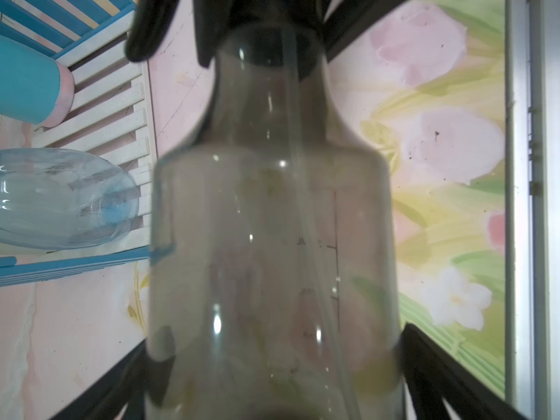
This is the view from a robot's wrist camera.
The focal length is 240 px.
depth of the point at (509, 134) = 17 centimetres
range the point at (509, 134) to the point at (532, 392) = 17 centimetres
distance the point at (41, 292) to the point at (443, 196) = 51 centimetres
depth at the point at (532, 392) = 16 centimetres
